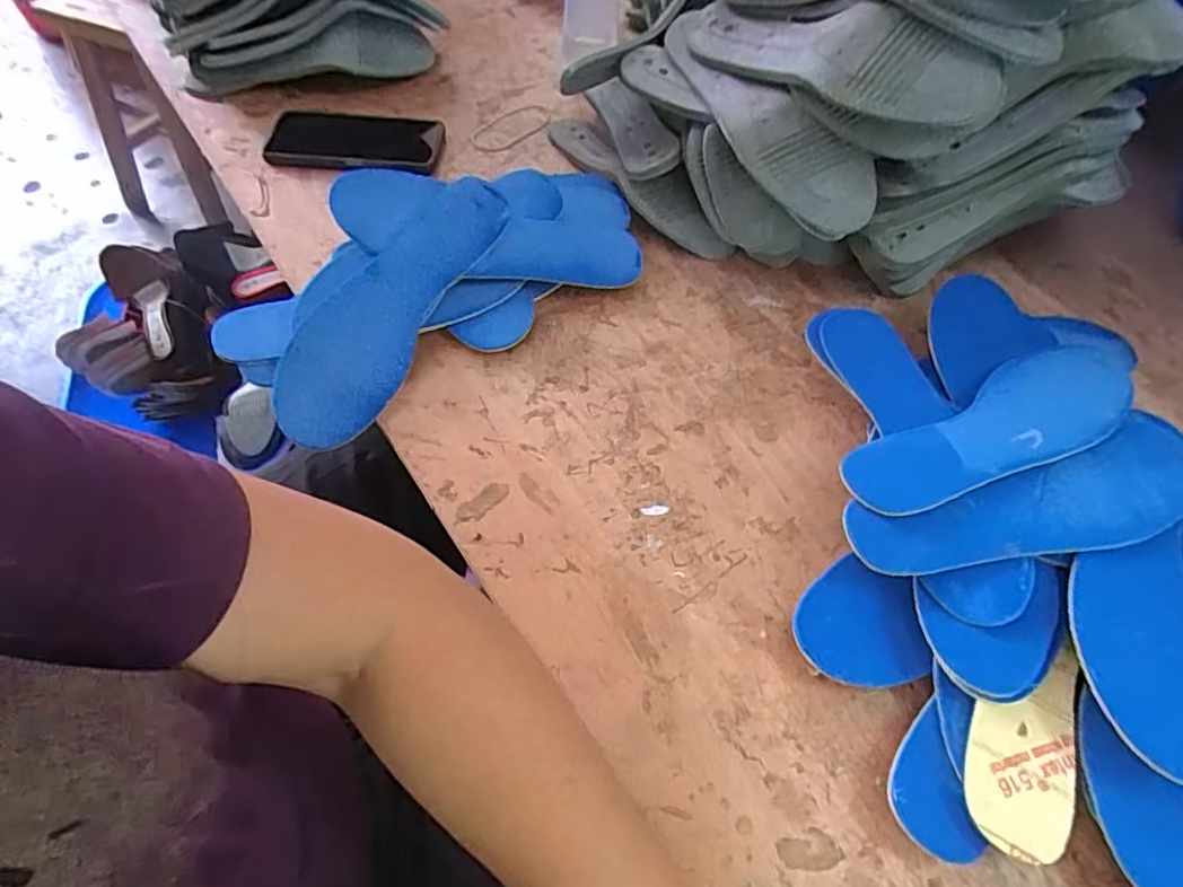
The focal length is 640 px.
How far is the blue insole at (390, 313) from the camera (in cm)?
47.6
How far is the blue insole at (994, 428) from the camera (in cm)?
42.5
